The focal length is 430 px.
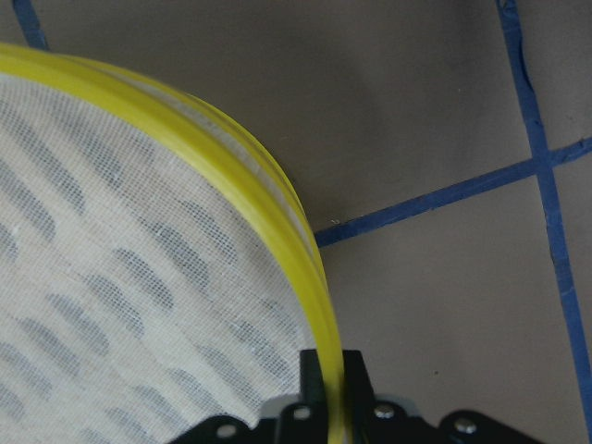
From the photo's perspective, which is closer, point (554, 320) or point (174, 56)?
point (174, 56)

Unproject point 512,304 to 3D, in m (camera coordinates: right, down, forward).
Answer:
(0.133, 0.050, 0.264)

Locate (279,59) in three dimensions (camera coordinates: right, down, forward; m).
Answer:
(-0.009, -0.086, 0.226)

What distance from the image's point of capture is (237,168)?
0.392ft

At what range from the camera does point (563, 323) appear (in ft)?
0.881

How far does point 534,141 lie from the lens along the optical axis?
9.55 inches

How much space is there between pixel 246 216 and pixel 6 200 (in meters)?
0.091

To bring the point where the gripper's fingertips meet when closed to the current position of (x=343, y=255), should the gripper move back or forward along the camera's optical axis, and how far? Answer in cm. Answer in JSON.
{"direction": "forward", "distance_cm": 9.1}

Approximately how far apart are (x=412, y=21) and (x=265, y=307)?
0.169 meters

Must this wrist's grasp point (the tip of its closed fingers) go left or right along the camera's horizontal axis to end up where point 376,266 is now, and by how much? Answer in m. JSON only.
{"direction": "right", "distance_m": 0.034}

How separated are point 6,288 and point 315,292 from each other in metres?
0.117

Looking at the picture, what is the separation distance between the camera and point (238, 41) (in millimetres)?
223

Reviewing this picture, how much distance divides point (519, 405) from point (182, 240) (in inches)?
9.93

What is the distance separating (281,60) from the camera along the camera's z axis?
0.742 feet

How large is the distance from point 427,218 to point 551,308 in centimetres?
10.1

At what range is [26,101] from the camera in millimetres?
137

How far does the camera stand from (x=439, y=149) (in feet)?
0.790

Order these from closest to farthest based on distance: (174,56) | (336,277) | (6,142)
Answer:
1. (6,142)
2. (174,56)
3. (336,277)

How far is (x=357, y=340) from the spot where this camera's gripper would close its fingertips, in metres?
0.107

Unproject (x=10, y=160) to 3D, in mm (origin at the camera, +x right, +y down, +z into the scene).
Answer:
(-96, -21, 144)

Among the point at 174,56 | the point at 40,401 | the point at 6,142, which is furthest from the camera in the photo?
the point at 174,56

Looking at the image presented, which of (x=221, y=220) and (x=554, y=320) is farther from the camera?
(x=554, y=320)

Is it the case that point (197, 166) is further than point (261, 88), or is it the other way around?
point (261, 88)

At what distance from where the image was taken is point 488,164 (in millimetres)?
244

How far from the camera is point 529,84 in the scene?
9.27 inches

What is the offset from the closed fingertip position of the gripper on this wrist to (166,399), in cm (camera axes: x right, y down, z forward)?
(-6.5, 1.3, 1.1)

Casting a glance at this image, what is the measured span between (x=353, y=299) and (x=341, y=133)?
0.098 m
